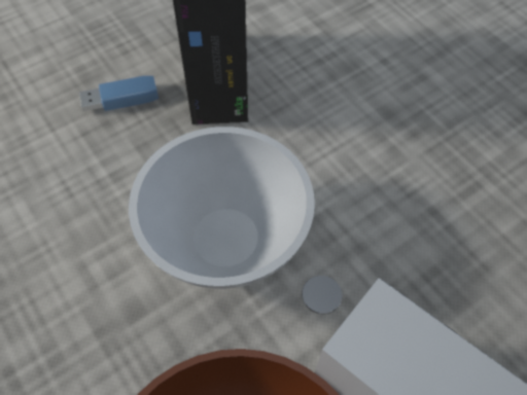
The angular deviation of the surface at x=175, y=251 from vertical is 36°.
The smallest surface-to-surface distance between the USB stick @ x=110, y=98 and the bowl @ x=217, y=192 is 6.6 cm.
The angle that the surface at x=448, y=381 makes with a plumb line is 90°.
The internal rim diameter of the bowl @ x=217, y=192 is 7.7 cm.
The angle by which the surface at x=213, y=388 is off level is 52°.
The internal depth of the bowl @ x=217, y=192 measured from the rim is 3.7 cm.
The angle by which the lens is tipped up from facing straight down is 31°.
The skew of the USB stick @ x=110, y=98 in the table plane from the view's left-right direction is 15°.
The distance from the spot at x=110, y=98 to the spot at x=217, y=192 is 9.1 cm.
